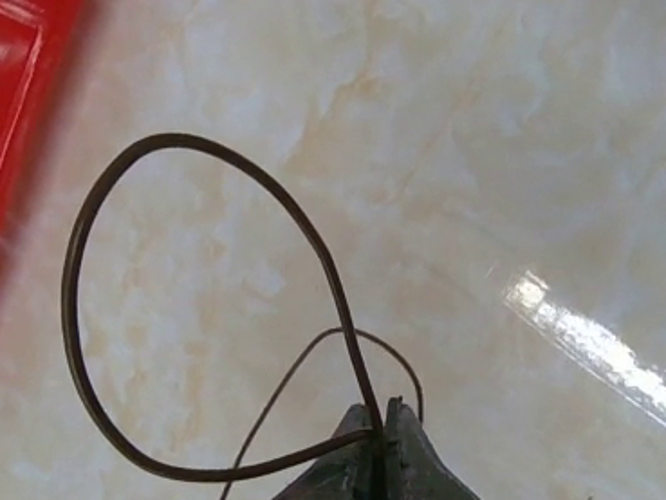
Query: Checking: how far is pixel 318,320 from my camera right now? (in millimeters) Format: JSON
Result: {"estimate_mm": 284}
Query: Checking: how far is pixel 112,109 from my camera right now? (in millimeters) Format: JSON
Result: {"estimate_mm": 308}
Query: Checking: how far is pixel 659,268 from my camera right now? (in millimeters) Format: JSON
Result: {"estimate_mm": 226}
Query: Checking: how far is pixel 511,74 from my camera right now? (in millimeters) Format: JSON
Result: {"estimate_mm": 238}
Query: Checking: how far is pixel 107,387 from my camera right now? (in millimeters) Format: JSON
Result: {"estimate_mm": 337}
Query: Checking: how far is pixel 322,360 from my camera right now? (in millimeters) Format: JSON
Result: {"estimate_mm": 286}
